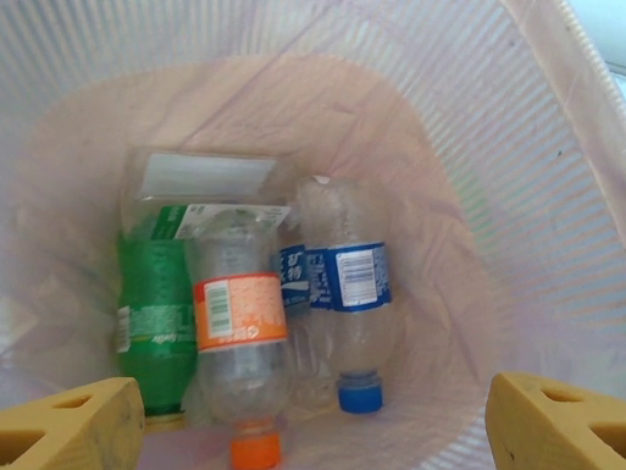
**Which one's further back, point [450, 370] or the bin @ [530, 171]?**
point [450, 370]

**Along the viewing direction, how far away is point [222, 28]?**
around 24cm

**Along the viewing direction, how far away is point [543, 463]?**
around 7cm

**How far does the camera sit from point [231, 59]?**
around 26cm

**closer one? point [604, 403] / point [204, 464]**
point [604, 403]

